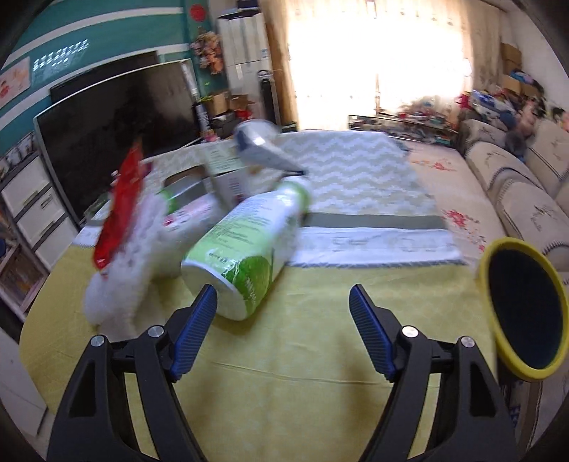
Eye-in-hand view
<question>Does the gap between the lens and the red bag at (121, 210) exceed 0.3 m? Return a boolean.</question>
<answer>false</answer>
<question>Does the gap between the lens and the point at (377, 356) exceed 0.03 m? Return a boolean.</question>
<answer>true</answer>
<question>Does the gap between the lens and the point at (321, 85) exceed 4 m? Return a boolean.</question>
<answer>false</answer>
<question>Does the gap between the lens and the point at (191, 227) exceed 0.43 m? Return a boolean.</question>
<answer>false</answer>
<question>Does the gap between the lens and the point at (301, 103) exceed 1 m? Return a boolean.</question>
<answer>true</answer>
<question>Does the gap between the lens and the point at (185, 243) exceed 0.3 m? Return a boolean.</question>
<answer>false</answer>
